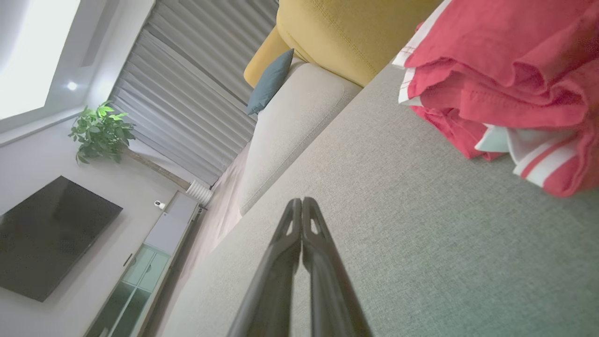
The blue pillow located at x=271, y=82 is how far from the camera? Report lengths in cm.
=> 165.1
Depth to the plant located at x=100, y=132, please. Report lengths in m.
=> 2.898
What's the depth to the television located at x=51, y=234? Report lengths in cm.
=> 203.0
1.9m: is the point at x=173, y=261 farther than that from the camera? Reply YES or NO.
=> YES
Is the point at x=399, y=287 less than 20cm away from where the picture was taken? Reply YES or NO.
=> YES
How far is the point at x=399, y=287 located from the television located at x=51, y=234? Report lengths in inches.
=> 119.9
